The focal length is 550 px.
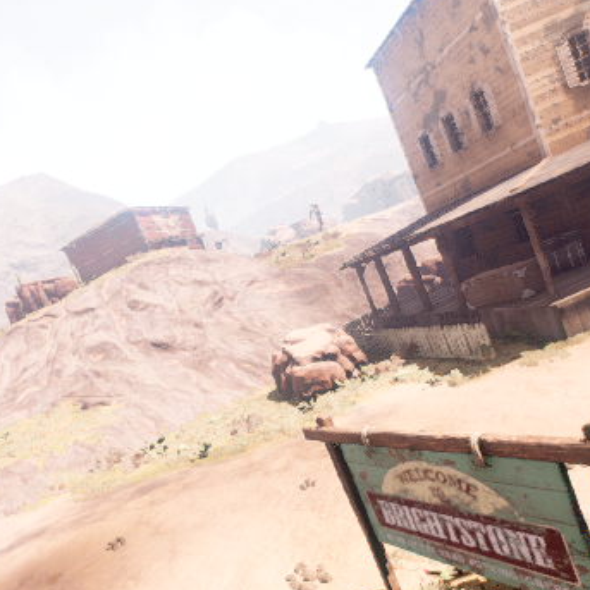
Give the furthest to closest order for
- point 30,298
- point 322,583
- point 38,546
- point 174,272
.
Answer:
point 30,298
point 174,272
point 38,546
point 322,583

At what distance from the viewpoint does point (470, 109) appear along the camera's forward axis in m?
20.9

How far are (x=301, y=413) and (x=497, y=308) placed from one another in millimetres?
6124

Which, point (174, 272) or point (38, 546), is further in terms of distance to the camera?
point (174, 272)

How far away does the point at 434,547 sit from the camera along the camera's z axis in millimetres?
4838

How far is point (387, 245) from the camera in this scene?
66.2 feet

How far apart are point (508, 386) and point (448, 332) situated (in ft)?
12.7

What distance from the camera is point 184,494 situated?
12.9 metres

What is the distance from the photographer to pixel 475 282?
1703cm

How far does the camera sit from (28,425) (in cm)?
2165

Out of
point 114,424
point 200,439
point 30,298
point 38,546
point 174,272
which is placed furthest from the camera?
point 30,298

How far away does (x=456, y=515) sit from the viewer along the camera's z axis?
446cm

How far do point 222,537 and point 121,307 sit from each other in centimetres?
1997

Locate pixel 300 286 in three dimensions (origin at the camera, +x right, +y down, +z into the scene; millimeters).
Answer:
(126, -284, 31532)

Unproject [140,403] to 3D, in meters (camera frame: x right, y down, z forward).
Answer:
(-6.49, 4.55, 21.92)

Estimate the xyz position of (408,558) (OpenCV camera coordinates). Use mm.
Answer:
(1411, 3322, 6730)

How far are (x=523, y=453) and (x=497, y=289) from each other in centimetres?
1349

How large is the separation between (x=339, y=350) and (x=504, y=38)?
1028cm

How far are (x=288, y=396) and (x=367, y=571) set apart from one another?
40.3 feet

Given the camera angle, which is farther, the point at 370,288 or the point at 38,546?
the point at 370,288

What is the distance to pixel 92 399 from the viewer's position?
22672 millimetres

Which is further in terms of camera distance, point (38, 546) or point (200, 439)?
point (200, 439)

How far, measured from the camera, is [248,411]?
19.2 m
